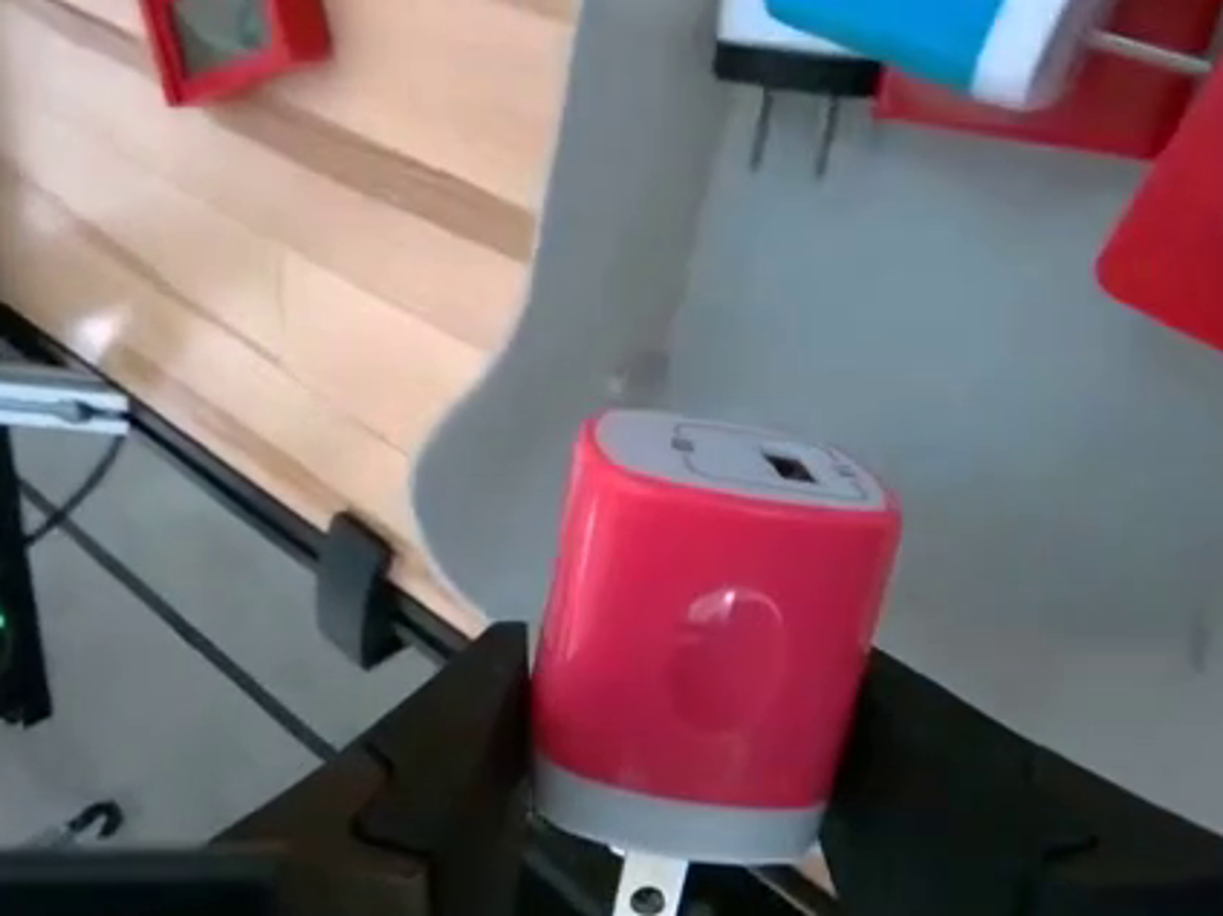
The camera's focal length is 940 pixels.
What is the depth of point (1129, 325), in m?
0.16
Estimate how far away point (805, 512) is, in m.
0.08
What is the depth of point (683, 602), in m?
0.08
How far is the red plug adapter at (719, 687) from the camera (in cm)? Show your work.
Actual size ≈ 2.9 cm
Edges: (535, 653), (851, 713)
Apparent size = √((851 − 535)² + (713 − 653)²) = 322 px
Depth = focal length × actual size ÷ apparent size = 940 × 2.9 ÷ 322 = 8.5 cm
